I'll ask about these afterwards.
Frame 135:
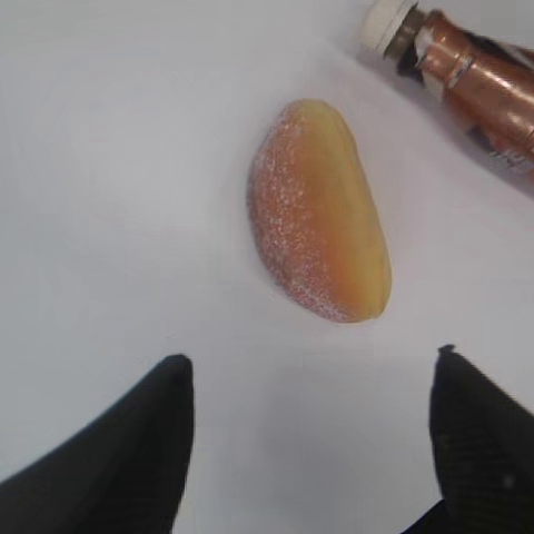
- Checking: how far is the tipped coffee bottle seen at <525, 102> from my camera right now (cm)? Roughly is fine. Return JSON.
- {"result_cm": 27}
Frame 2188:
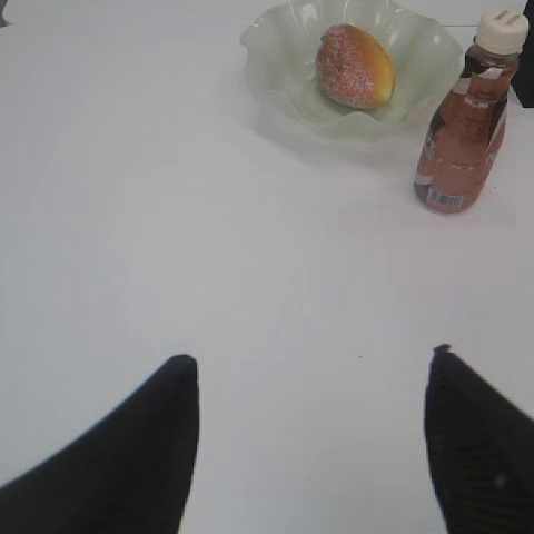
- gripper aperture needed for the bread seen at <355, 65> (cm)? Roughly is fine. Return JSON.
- {"result_cm": 8}
